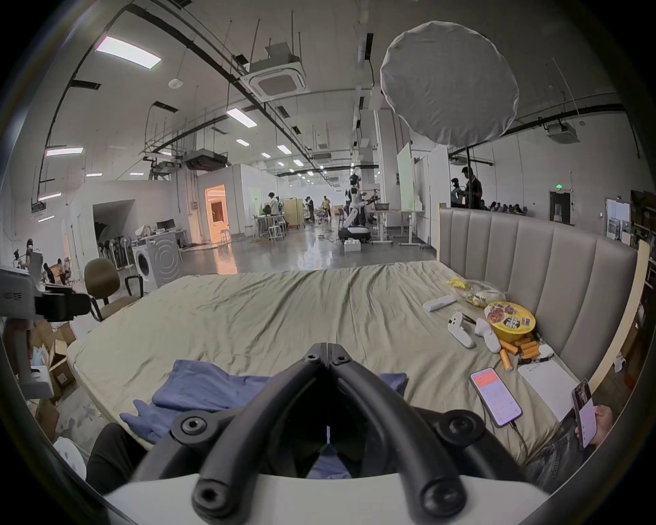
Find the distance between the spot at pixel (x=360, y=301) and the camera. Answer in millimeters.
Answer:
766 mm.
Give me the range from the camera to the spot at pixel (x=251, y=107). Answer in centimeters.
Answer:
365.2 cm.
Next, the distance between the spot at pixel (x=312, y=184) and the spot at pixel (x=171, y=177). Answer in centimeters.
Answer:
598.0 cm.
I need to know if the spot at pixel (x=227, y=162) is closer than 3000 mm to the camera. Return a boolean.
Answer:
False
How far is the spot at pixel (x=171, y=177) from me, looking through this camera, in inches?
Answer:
223.1 in.
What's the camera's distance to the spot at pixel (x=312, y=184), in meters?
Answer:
7.280 m.
